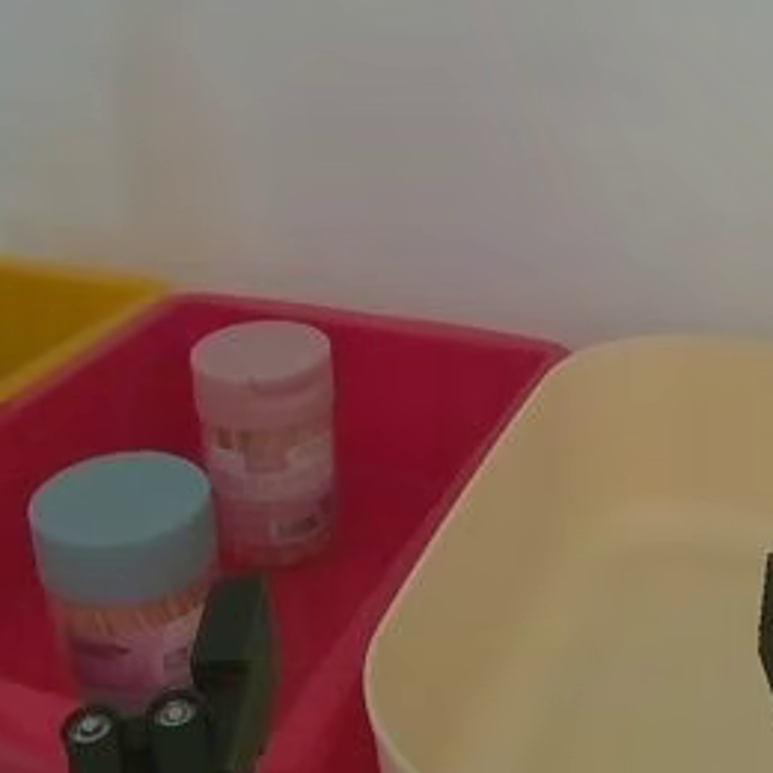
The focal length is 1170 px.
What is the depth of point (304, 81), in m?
0.51
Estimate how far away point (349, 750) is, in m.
0.28
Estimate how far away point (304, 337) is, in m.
0.42
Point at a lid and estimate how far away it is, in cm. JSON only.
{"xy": [120, 521], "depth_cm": 31.0}
